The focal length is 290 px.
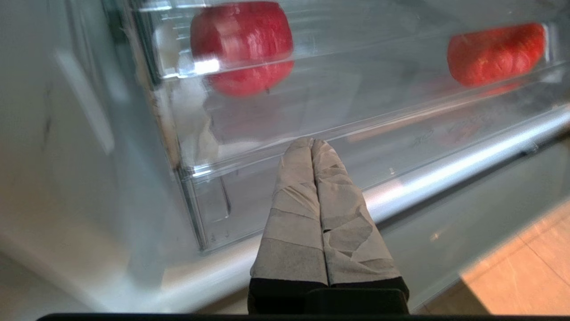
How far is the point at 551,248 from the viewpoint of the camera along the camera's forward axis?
114.9cm

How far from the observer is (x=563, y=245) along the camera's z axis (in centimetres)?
115.9

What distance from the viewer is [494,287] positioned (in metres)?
1.02

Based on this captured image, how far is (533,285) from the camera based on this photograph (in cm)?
104.0

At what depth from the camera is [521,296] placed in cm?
100.9
